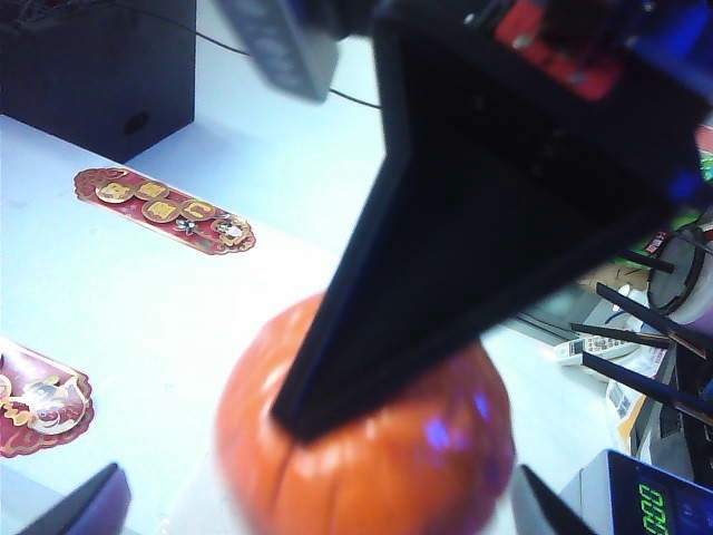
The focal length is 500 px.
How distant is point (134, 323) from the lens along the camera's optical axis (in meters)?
0.814

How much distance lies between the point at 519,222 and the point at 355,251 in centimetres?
3.2

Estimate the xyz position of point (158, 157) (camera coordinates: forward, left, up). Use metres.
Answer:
(1.424, 0.582, 0.312)

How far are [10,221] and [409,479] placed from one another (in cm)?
106.4

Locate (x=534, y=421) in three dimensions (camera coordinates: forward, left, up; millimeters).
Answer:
(849, -281, -256)

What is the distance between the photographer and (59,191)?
1.012m

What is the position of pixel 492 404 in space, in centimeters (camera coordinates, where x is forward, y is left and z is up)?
(11.7, -2.9, -3.1)

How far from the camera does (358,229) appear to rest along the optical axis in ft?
0.335

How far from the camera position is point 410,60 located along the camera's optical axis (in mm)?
89

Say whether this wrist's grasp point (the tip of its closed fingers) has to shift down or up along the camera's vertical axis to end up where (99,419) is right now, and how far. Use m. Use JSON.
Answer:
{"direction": "down", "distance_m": 0.166}

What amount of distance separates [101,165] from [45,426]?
62.8cm

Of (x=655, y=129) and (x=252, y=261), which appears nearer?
(x=655, y=129)

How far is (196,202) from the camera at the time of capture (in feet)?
3.495

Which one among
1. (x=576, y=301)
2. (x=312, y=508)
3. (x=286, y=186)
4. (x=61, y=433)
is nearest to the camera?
(x=312, y=508)

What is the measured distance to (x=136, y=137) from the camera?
1.420 metres

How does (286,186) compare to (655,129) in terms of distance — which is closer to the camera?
(655,129)

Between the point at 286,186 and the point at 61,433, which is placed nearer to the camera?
the point at 61,433

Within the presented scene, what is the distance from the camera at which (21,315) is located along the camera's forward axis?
78.2 centimetres

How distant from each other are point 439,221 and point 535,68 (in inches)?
1.29

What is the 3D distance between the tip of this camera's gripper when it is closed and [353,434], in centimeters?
1.2

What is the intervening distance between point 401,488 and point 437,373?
24 mm

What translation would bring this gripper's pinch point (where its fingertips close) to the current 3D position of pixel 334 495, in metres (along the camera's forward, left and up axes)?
(0.005, -0.003, -0.007)

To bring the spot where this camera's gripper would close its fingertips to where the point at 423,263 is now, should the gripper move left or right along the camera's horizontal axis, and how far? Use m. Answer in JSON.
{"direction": "right", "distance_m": 0.021}

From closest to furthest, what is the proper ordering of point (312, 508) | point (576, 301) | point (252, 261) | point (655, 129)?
point (655, 129) < point (312, 508) < point (252, 261) < point (576, 301)

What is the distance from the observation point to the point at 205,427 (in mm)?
710

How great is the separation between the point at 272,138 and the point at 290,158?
12.0 cm

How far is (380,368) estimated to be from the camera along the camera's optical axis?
101 millimetres
